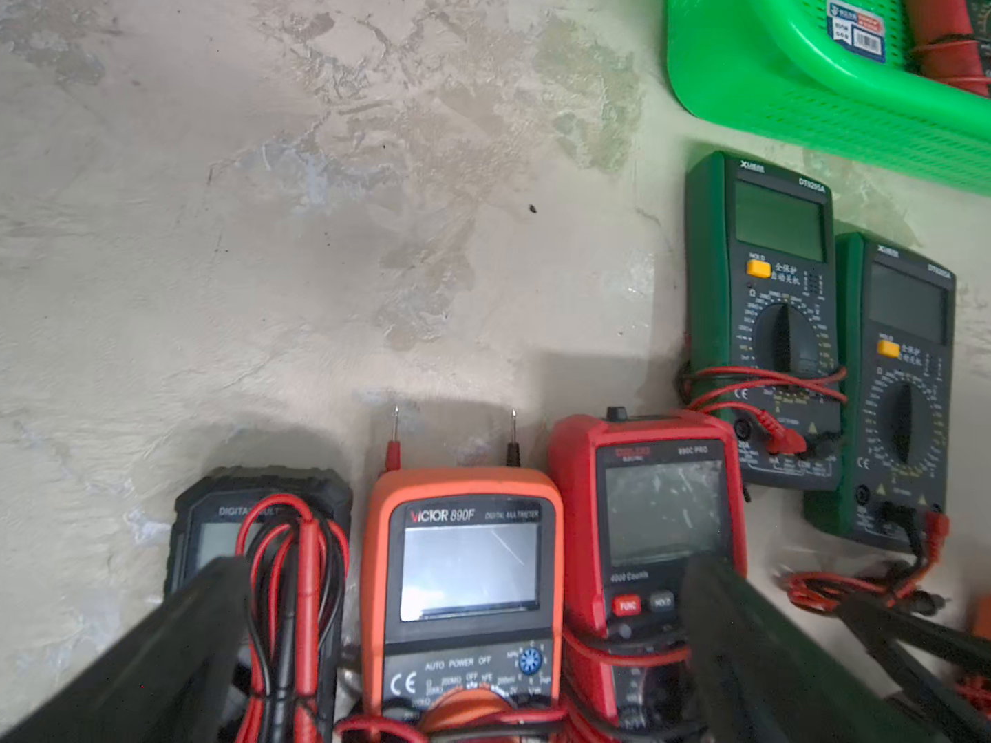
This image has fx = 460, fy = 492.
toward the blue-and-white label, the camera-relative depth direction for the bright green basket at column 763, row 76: farther
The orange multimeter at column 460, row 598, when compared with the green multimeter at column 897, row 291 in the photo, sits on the left.
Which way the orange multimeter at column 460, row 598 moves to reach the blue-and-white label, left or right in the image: right.
